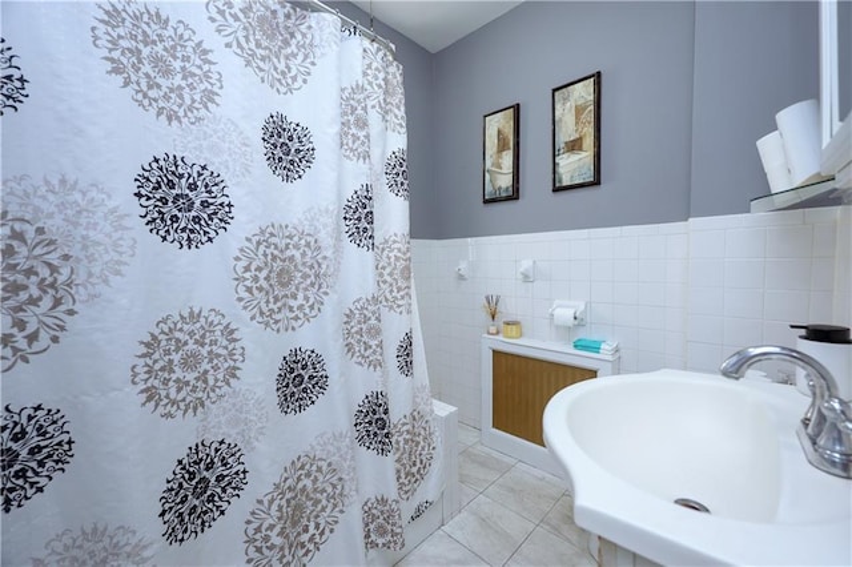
How long is the toilet paper roll at (802,140) in actual size?
1. 26 mm
2. 54 mm
3. 235 mm
4. 112 mm
Answer: 4. 112 mm
Based on this photo, what's the distance between the wall shelf at (804,197) and the toilet paper roll at (802,140)?
1. 80 mm
2. 154 mm
3. 295 mm
Answer: 1. 80 mm
